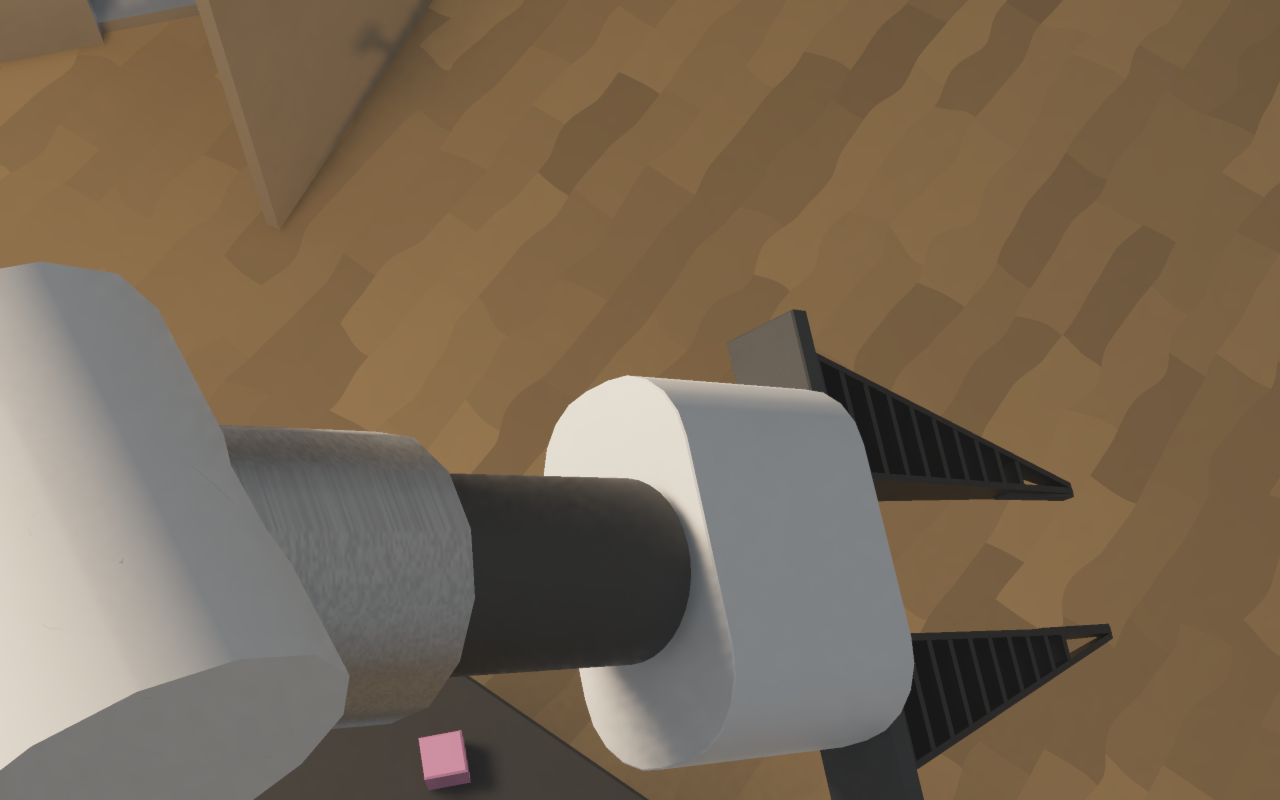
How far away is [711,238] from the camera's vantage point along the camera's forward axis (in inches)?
72.19

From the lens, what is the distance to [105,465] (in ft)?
0.990

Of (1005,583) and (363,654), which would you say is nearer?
(363,654)

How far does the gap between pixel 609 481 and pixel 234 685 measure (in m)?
0.130

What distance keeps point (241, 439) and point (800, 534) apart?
141 millimetres

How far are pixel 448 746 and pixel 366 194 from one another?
107.8cm

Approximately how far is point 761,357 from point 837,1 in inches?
60.64

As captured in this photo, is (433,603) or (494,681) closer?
(433,603)

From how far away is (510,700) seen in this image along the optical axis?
1.629 metres

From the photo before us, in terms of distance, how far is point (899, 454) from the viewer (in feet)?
1.617

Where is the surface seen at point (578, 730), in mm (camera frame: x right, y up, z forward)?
(-52, -278, 1617)

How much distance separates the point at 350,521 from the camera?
1.112 feet

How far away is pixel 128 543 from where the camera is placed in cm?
29.5

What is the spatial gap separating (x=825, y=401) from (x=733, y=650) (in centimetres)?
8.2

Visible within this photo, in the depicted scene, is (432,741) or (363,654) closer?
(363,654)

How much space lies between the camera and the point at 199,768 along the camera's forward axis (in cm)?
31.8

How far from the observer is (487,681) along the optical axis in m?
1.636

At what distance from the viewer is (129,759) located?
300 mm

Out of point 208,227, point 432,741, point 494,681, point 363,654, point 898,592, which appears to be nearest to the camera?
point 363,654

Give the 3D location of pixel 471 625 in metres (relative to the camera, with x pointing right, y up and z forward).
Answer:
(-0.032, -0.043, 0.367)

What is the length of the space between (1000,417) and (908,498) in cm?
126.6

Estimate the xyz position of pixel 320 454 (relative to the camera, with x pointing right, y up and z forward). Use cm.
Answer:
(-5.8, -1.0, 34.7)

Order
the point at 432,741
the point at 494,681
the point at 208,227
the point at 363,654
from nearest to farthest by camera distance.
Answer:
the point at 363,654
the point at 432,741
the point at 494,681
the point at 208,227
